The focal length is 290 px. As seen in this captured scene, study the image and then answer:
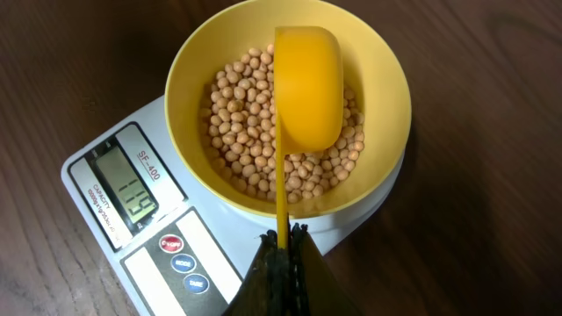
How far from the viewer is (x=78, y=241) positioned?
0.189m

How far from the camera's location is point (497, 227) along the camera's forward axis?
0.691 feet

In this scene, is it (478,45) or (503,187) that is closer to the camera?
(503,187)

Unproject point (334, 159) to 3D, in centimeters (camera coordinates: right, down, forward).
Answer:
(3.2, 0.2, 16.6)

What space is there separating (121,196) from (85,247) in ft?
0.148

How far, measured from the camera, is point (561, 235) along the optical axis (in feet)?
0.696

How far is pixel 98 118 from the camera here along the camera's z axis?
0.703ft

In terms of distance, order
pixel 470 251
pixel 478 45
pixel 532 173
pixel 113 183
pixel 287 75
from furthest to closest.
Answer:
pixel 478 45 → pixel 532 173 → pixel 470 251 → pixel 113 183 → pixel 287 75

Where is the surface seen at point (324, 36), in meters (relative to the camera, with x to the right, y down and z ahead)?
(0.022, -0.057, 0.134)

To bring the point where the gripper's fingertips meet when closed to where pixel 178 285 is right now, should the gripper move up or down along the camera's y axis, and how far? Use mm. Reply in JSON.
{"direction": "down", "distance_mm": 42}

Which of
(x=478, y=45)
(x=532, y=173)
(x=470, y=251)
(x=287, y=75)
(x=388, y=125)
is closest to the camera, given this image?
(x=287, y=75)

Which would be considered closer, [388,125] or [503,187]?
[388,125]

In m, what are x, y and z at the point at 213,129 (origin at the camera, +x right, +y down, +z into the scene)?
(-0.036, -0.015, 0.157)

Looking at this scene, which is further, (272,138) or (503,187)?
(503,187)

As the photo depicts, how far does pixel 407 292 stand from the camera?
19.3 cm

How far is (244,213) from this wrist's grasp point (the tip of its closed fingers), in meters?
0.085

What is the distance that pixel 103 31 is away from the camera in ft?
0.775

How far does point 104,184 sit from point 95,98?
77 mm

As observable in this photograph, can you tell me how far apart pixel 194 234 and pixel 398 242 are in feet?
0.461

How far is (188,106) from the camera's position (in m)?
0.148

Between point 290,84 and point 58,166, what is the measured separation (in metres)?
0.184

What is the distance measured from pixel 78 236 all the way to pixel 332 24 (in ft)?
0.692

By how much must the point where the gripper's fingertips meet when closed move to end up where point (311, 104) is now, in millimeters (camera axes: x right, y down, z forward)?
(15, -58, 32)

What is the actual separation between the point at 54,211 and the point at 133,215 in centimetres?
6.3

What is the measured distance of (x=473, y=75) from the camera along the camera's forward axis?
249 millimetres

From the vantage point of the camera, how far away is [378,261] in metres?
0.198

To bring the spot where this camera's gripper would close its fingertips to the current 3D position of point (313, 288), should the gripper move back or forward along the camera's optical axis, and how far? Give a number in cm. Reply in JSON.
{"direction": "back", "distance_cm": 3.3}
